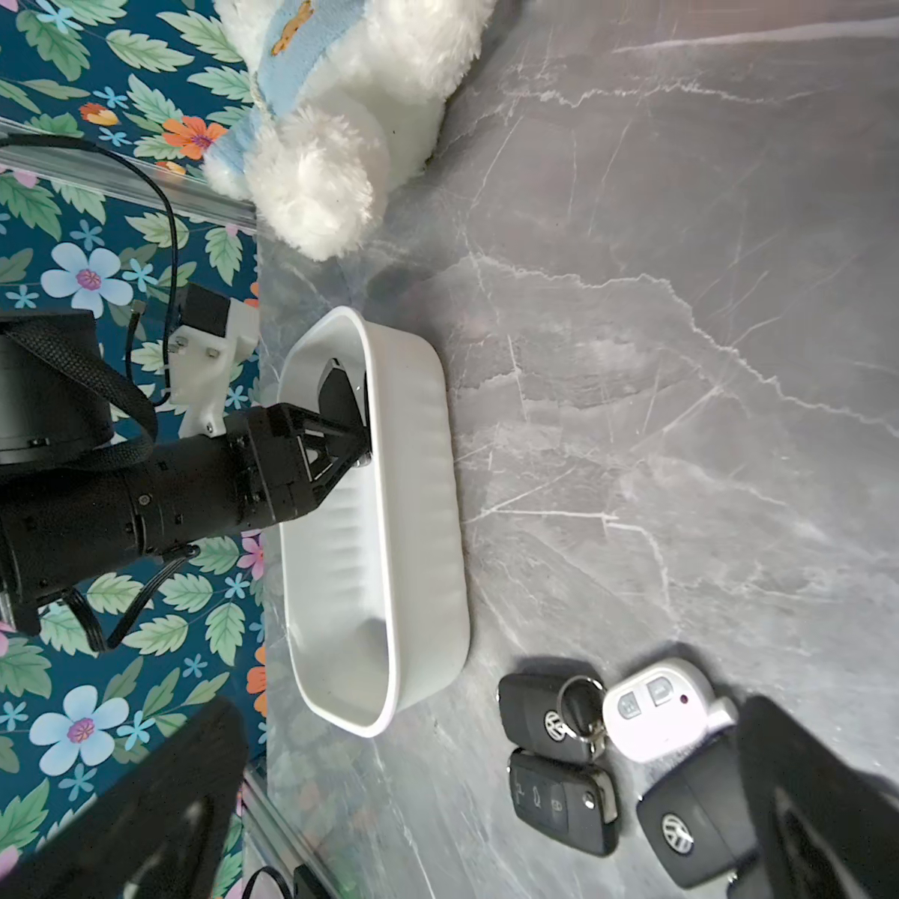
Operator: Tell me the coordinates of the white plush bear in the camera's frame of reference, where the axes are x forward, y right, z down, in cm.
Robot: [29.2, -6.3, -20.2]
